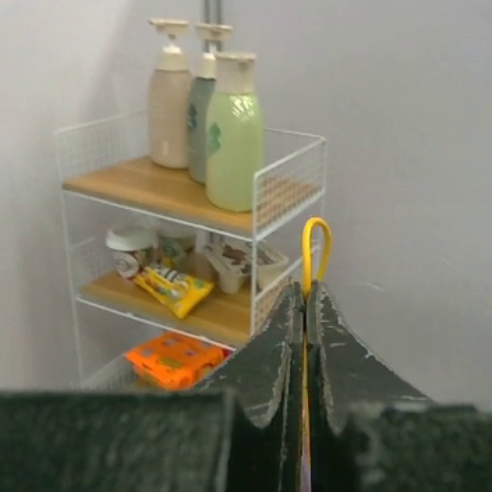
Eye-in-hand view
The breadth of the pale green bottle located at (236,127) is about 2.6 inches.
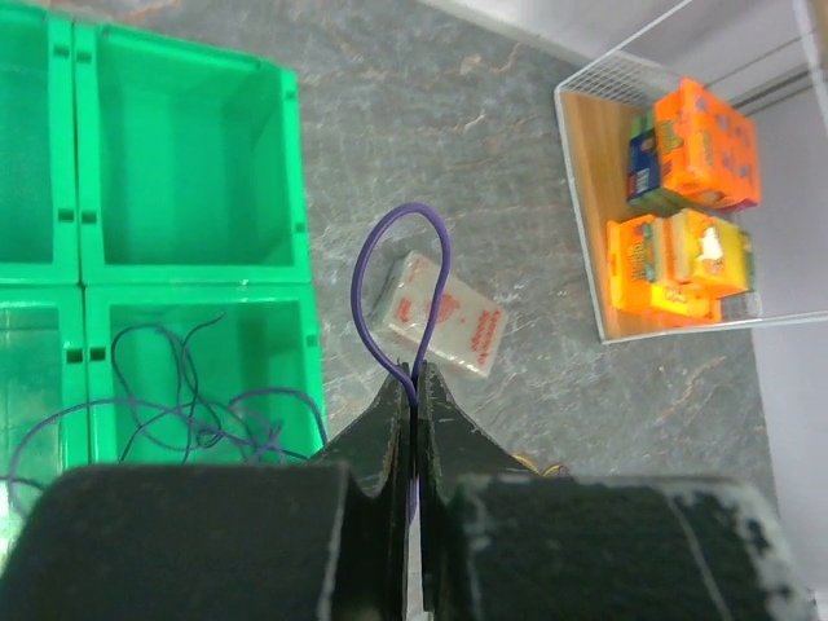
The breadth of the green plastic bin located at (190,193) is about 4.7 inches.
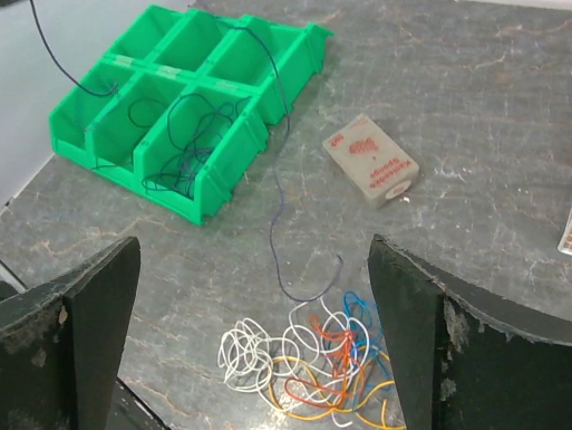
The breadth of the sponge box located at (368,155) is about 2.7 inches.
